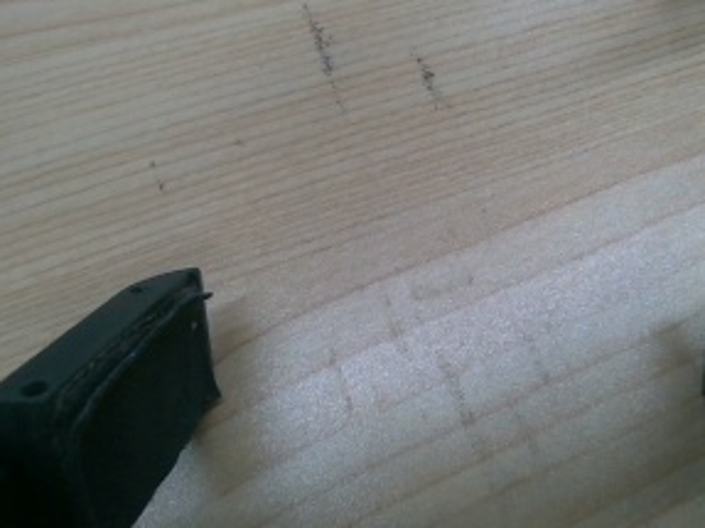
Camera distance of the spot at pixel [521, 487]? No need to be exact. about 10 cm
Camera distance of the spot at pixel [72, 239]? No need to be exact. about 13 cm
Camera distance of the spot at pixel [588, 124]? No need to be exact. about 12 cm
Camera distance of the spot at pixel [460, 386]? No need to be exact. about 11 cm
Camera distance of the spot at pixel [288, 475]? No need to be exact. about 11 cm
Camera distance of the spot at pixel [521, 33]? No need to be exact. about 14 cm
